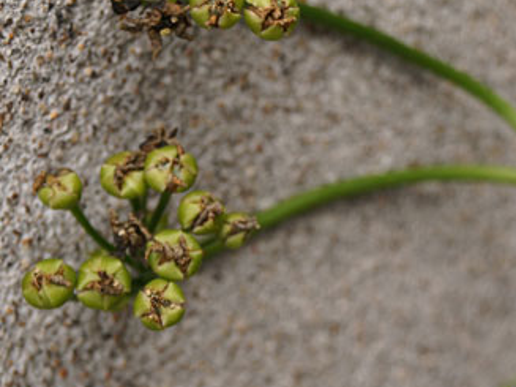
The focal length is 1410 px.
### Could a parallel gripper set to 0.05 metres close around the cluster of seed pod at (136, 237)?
yep

